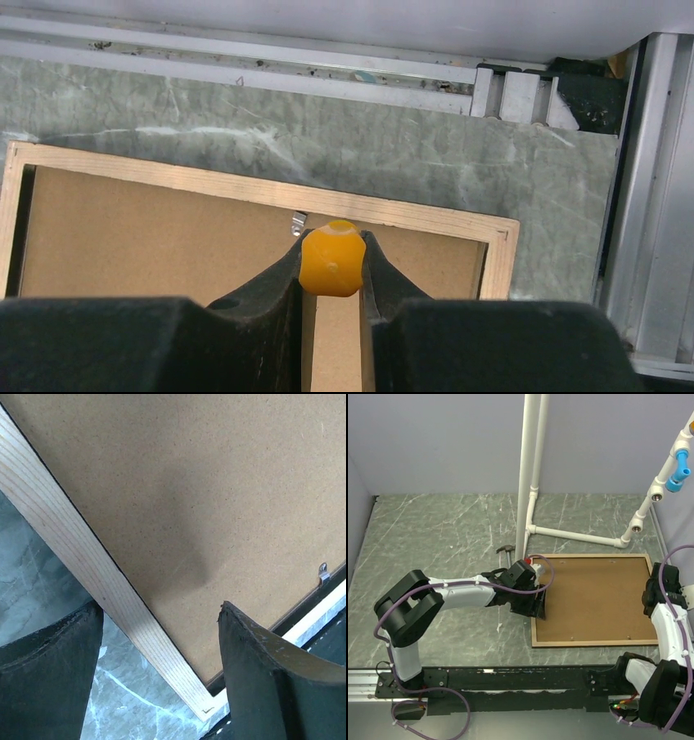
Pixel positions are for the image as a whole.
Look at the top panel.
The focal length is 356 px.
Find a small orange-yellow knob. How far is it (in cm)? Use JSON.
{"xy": [332, 260], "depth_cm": 9.5}
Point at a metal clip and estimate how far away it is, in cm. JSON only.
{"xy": [300, 221], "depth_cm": 22.0}
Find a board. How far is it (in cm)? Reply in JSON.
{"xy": [147, 237], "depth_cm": 23.7}
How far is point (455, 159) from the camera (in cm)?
21.9
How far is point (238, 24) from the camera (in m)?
0.26
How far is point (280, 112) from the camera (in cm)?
23.4
